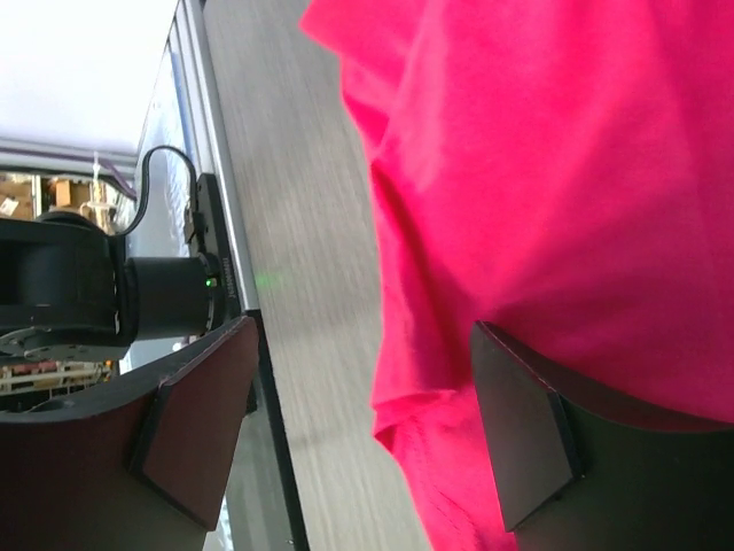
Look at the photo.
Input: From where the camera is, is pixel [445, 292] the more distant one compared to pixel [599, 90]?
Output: Yes
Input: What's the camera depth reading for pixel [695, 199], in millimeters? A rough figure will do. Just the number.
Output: 102
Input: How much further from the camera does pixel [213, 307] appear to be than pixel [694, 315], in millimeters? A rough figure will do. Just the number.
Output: 226
